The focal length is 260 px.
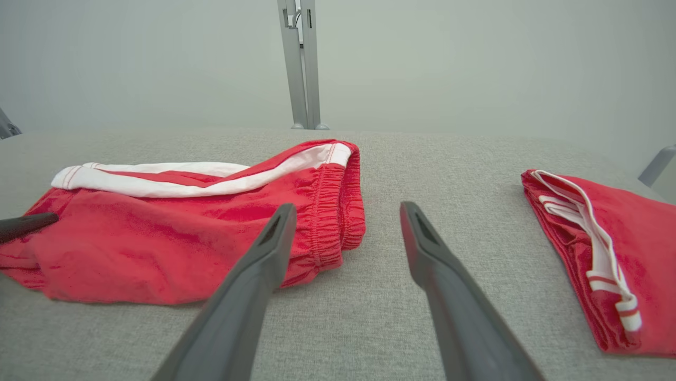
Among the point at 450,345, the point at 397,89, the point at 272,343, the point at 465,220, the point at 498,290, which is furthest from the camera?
the point at 397,89

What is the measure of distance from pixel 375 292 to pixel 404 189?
0.417ft

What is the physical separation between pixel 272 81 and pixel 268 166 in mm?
492

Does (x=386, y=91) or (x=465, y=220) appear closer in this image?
(x=465, y=220)

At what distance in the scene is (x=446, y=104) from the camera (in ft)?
2.11

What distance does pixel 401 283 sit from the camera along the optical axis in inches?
7.65

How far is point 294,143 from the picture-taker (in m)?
0.37

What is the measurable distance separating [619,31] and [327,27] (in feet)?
2.03

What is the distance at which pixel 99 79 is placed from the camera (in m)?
0.69

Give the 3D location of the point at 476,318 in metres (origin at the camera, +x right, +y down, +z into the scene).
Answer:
(0.034, 0.032, 0.063)

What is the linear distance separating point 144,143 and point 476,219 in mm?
438

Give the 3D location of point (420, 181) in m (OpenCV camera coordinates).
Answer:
(0.094, -0.008, 0.292)

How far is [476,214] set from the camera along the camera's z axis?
253mm

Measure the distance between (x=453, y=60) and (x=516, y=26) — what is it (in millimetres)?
132

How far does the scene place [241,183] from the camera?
23.2 cm

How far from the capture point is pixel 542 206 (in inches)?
9.77

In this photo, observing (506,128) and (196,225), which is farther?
(506,128)

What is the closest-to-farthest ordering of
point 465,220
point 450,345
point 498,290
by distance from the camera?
point 450,345 < point 498,290 < point 465,220

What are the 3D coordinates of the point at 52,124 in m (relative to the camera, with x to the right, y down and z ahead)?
(-0.914, -0.208, 0.793)

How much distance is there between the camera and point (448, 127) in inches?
26.67

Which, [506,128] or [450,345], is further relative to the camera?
[506,128]

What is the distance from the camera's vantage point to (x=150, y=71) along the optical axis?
2.180 ft
